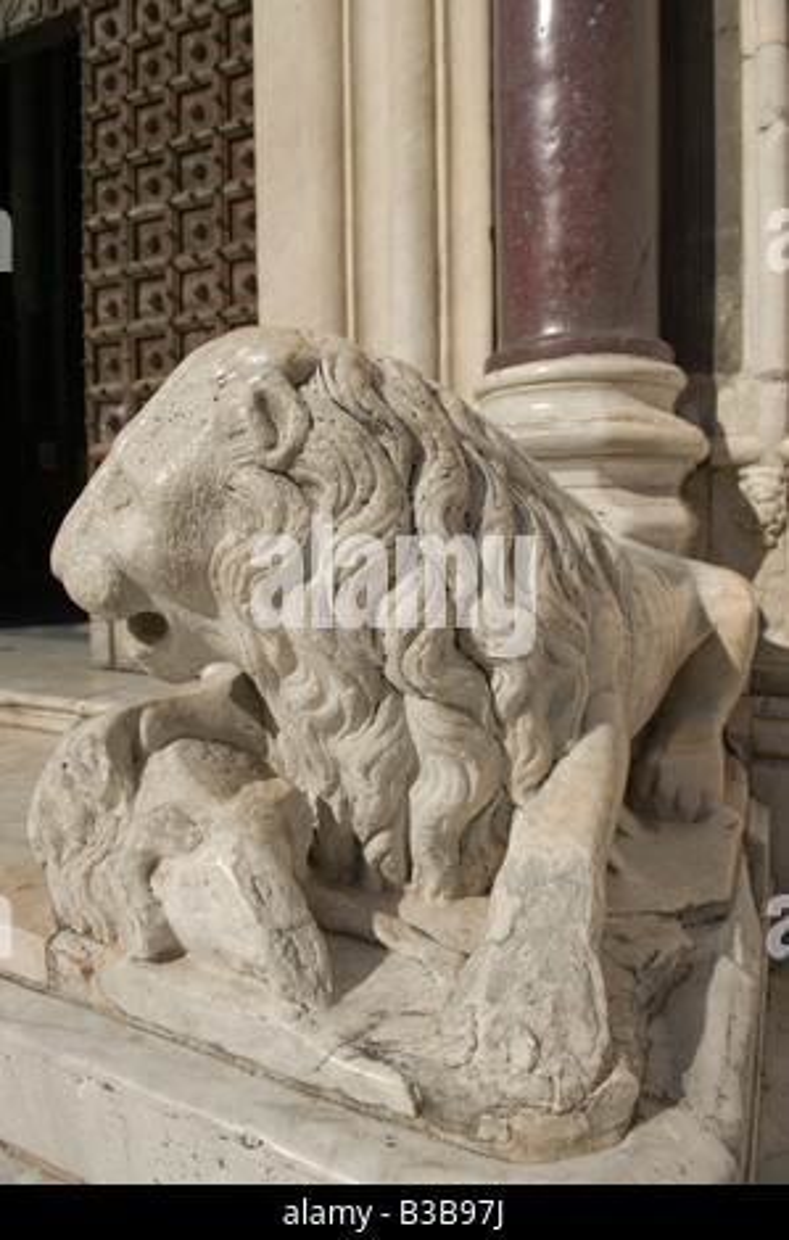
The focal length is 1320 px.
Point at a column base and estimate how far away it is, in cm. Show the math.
Location: (605, 436)
Endpoints: (510, 368), (695, 521)
Size in pixels = sqrt((695 - 510)**2 + (521 - 368)**2) = 240 px
True size ~ 43.6 cm
Depth = focal length * true size / size in pixels = 1320 * 43.6 / 240 = 239.8 cm
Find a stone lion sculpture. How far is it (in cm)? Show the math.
Location: (381, 708)
Endpoints: (143, 415), (626, 1119)
Size in pixels = sqrt((626 - 143)**2 + (1119 - 415)**2) = 854 px
True size ~ 90.9 cm
Depth = focal length * true size / size in pixels = 1320 * 90.9 / 854 = 140.5 cm
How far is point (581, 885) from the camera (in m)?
1.286
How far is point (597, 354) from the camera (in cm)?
239.6
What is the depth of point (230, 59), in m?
3.193
